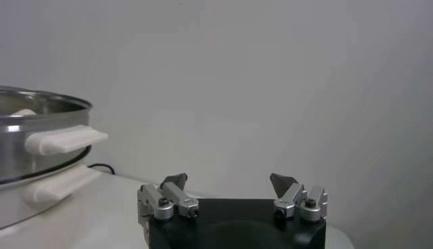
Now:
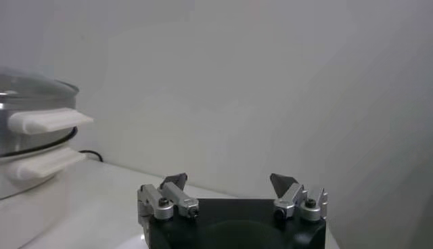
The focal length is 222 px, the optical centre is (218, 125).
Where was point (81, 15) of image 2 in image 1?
[91, 29]
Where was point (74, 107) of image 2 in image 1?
[88, 123]
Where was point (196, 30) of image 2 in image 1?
[206, 40]
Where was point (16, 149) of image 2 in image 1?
[32, 170]
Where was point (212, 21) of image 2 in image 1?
[222, 30]
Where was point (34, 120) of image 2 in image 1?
[51, 141]
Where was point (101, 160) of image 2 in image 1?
[113, 173]
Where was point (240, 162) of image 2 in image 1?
[255, 172]
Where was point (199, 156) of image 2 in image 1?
[212, 167]
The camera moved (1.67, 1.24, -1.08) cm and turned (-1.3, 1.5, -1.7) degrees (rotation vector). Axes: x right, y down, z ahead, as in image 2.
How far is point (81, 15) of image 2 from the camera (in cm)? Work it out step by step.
In image 1: (91, 29)
Lens distortion: small
Without the rotation = (91, 29) rotated by (1.3, -1.5, 1.7) degrees = (85, 17)
Disparity in x = 85 - 81 = 4 px, too small to triangulate
Depth by eye ≈ 57.2 cm
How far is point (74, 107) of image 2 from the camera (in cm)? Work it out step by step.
In image 1: (88, 123)
Lens distortion: small
Without the rotation = (88, 123) rotated by (1.3, -1.5, 1.7) degrees = (80, 114)
Disparity in y = 114 - 107 = 7 px, too small to triangulate
Depth by eye ≈ 33.7 cm
